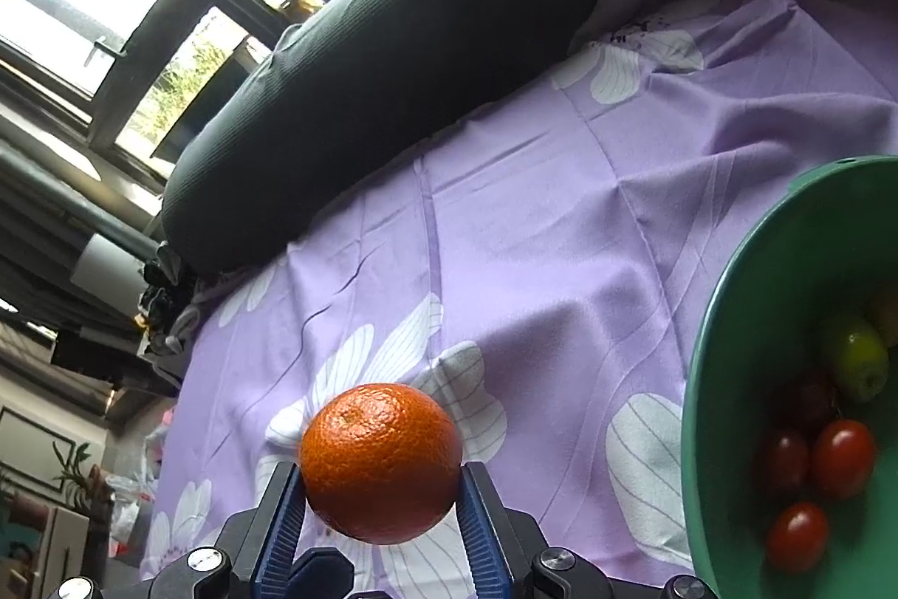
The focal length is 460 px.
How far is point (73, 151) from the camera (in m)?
1.081
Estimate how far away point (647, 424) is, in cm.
17.1
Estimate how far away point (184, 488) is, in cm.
50.6
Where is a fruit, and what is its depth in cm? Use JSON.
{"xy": [382, 451], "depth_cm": 10.3}
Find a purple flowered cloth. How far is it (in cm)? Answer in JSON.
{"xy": [530, 272], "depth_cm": 28.9}
